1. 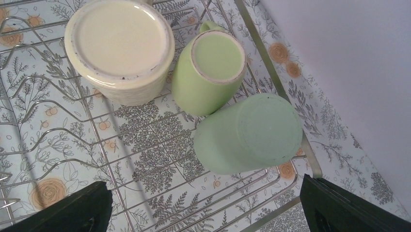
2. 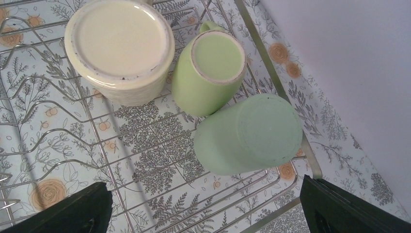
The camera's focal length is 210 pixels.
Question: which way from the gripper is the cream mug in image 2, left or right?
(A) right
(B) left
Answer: (B) left

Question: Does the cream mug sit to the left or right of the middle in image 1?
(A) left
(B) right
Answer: (A) left

